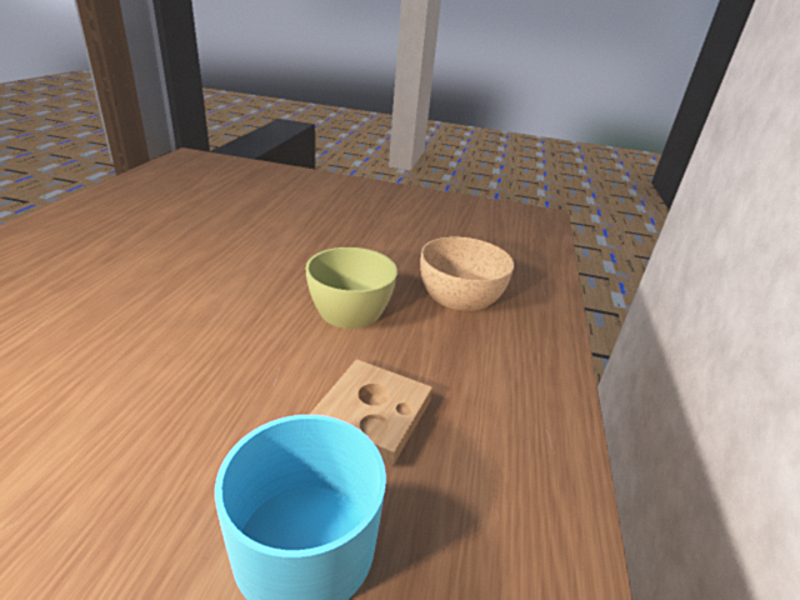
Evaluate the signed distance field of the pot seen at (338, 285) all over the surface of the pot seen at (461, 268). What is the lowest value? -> 2.3 in
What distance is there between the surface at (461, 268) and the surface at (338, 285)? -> 9.3 in
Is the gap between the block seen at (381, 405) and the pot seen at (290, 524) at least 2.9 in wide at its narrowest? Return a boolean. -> false
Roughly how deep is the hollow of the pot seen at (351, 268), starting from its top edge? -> 2.9 in
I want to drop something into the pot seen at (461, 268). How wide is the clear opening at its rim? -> 5.9 in
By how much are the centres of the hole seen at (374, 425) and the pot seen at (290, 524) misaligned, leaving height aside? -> 5.5 in
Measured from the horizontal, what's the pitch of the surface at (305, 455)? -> 88 degrees
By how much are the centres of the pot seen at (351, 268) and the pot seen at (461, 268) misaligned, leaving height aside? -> 7.9 in
